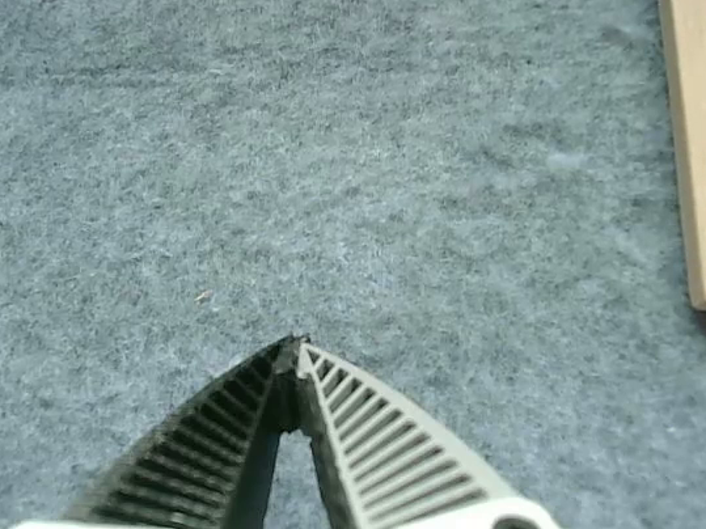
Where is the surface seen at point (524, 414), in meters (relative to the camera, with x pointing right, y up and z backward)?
(0.041, -0.036, -0.144)

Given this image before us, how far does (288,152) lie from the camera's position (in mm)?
175

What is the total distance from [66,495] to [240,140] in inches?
4.38

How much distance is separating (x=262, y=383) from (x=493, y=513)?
5.4cm

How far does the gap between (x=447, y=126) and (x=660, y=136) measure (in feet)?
0.181

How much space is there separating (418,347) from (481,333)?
0.016 metres

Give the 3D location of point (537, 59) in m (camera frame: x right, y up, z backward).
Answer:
(0.052, 0.058, -0.171)

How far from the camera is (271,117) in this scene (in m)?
0.180

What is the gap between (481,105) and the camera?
17.0 cm

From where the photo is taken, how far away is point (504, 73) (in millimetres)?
172

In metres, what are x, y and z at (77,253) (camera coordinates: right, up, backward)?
(-0.084, 0.003, -0.178)

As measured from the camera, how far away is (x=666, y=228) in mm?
152

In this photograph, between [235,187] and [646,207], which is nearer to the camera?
[646,207]

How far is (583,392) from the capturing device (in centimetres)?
14.4

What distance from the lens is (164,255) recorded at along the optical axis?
6.79 inches

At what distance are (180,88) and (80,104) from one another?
3.5 cm

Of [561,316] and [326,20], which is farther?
[326,20]

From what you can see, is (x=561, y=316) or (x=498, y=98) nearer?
(x=561, y=316)

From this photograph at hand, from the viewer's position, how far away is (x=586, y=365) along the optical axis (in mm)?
145

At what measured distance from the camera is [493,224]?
0.159 metres

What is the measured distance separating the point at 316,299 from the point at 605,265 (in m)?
0.074
